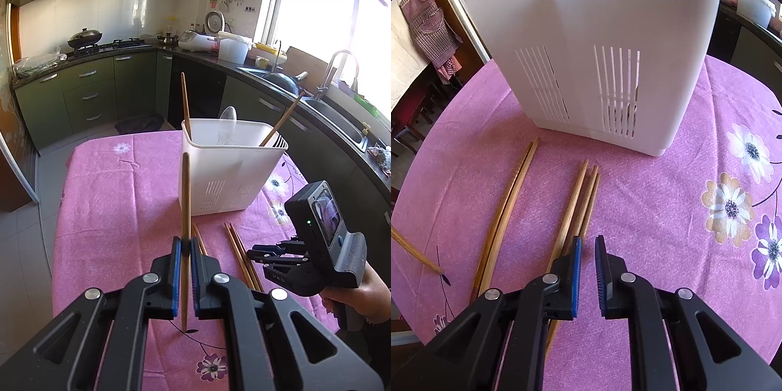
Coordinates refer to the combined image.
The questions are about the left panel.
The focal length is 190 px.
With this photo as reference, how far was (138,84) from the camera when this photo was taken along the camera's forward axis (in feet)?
4.758

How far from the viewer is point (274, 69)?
3.231 ft

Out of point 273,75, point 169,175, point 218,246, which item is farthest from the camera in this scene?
point 273,75

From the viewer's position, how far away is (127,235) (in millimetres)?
285

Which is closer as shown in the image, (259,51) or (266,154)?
(266,154)

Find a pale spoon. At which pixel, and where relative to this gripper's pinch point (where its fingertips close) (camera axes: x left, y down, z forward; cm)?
[226,123], offset (-5.4, -13.8, 11.9)

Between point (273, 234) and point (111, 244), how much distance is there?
11.47 inches

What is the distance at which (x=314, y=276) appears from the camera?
0.149 m

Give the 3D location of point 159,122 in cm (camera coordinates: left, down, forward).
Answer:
(35.4, -73.4, 175.2)

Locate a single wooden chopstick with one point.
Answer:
(185, 205)

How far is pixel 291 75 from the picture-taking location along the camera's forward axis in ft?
3.113

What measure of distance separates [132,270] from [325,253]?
0.254 meters

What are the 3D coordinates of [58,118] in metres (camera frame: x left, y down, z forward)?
(1.183, -0.680, 1.181)

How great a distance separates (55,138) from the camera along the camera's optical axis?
4.234 feet

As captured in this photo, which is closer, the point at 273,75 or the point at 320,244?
the point at 320,244

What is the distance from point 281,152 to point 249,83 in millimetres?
773

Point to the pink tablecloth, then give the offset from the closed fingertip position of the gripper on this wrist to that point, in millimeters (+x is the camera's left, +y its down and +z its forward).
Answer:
(114,210), offset (137, -8, 179)

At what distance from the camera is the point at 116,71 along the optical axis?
1.215m

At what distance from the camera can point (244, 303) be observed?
64mm

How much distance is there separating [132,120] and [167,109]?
0.415 m
